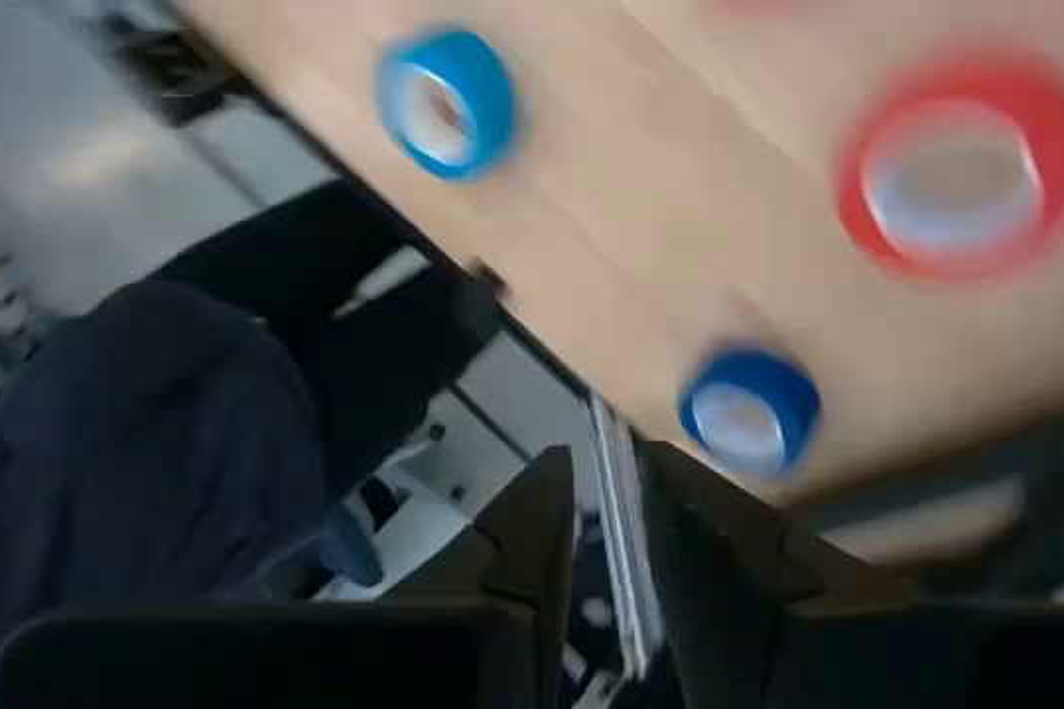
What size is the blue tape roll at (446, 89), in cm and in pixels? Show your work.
True size ≈ 6.1 cm
Edge pixels: (415, 40), (484, 170)
Size in pixels = √((484 - 415)² + (170 - 40)²) = 147 px
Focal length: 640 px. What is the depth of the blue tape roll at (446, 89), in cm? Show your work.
Distance from the camera = focal length × true size / size in pixels = 640 × 6.1 / 147 = 26.6 cm
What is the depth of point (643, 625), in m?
0.333
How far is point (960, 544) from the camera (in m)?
0.273
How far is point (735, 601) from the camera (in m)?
0.067
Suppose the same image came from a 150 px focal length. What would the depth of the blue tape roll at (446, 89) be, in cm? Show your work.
Distance from the camera = focal length × true size / size in pixels = 150 × 6.1 / 147 = 6.2 cm
